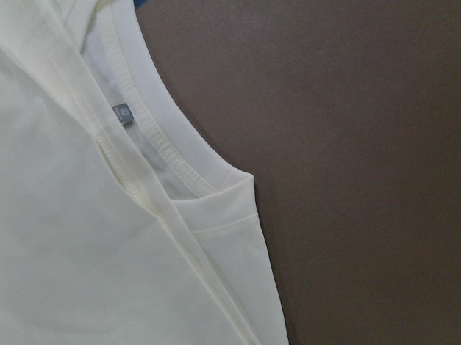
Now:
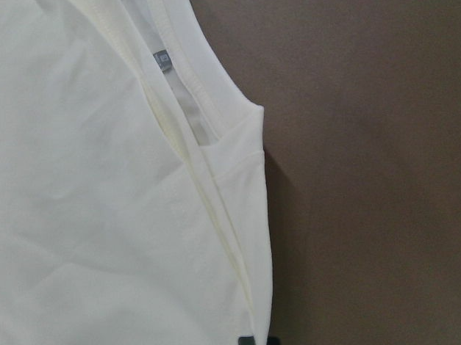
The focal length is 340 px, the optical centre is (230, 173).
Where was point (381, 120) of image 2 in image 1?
[372, 207]
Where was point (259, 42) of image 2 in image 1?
[245, 120]
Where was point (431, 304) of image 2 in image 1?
out of view
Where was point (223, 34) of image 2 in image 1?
[208, 110]
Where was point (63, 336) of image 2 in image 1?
out of view
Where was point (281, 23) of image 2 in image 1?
[268, 102]
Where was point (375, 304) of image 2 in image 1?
out of view
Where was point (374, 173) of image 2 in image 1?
[366, 263]
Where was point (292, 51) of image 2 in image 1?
[279, 130]
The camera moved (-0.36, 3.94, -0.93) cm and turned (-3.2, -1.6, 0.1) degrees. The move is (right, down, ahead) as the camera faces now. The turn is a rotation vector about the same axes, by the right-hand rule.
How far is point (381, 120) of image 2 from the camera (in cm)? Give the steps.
Match in image 1: (372, 207)
Lens distortion: small
With the camera's turn undone = (372, 207) rotated by (3.2, 1.6, -0.1) degrees = (383, 188)
Shift in y = 188 - 120 = 68 px
Pixels from centre = 188 - 173 = 15 px
Depth = (focal length · move down - pixels from centre · move ahead) / shift = (340 · 3.94 - 15 · (-0.93)) / 68 = (1339.6 - (-13.95)) / 68 = 1353.55 / 68 = 19.9 cm
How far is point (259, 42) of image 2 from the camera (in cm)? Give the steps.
Match in image 1: (245, 120)
Lens distortion: small
With the camera's turn undone = (245, 120) rotated by (3.2, 1.6, -0.1) degrees = (255, 100)
Shift in y = 100 - 42 = 58 px
Pixels from centre = 100 - 173 = -73 px
Depth = (focal length · move down - pixels from centre · move ahead) / shift = (340 · 3.94 - (-73) · (-0.93)) / 58 = (1339.6 - 67.89) / 58 = 1271.71 / 58 = 21.9 cm
